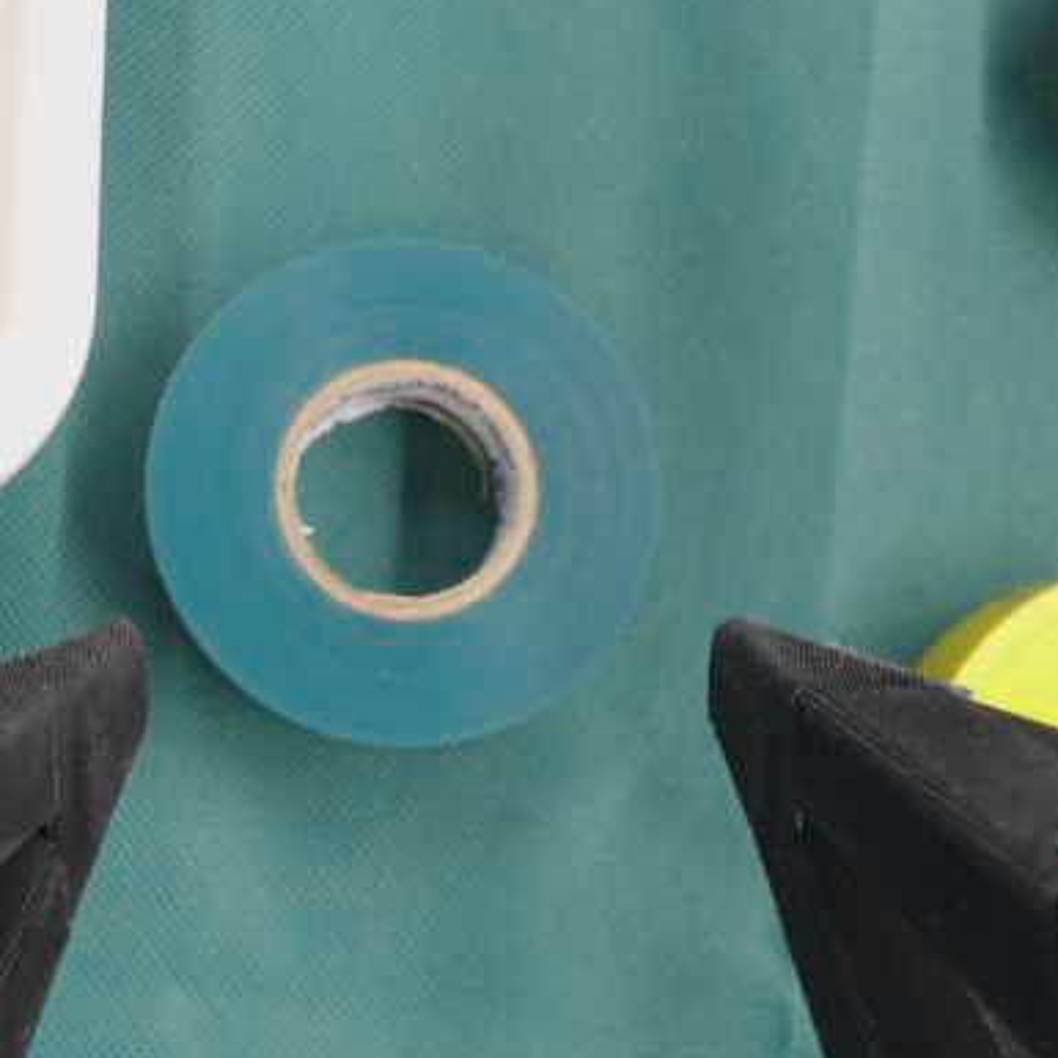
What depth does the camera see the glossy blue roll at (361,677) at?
It's roughly 243 millimetres from the lens.
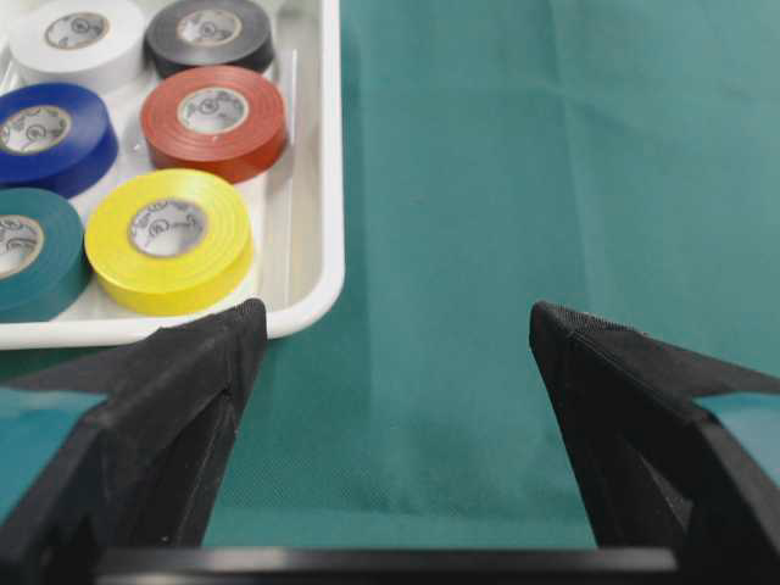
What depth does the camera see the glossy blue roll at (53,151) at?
It's roughly 388 millimetres from the lens.
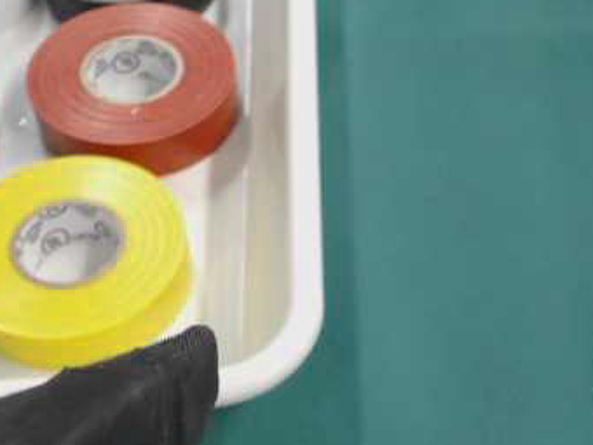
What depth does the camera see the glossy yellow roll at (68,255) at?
It's roughly 376 millimetres from the lens.
